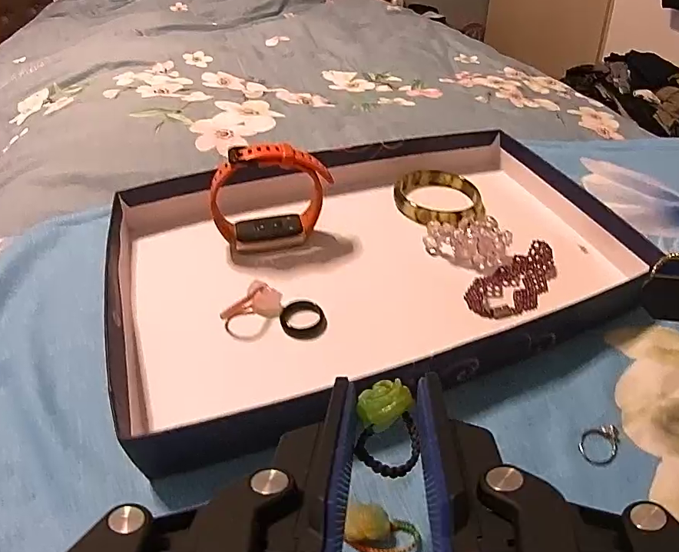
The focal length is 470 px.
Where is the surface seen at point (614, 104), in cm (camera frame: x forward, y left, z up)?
(139.3, -96.1, 61.0)

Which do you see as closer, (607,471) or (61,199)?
(607,471)

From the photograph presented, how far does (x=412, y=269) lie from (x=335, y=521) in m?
0.21

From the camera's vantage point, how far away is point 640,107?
130.7 cm

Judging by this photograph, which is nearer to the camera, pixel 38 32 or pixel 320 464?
pixel 320 464

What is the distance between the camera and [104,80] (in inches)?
25.97

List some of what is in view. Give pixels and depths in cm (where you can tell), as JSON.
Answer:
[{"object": "green rose ring", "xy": [383, 400]}, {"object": "silver ring", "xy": [600, 444]}, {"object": "yellow-green ring", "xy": [373, 527]}, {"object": "dark blue tray", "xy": [226, 440], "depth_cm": 16.8}]

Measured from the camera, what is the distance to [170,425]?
0.622ft

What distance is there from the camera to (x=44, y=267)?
0.26 m

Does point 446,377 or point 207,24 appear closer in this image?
point 446,377

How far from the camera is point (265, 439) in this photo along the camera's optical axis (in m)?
0.18

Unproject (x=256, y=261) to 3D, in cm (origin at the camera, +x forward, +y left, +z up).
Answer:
(27.3, 4.8, 0.8)

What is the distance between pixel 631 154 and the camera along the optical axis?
41.9 centimetres

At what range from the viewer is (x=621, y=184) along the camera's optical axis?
0.36 m

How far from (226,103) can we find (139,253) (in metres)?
0.38

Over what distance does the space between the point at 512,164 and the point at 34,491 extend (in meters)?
0.38

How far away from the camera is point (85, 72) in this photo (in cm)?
71.9

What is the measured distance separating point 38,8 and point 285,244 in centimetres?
216.0
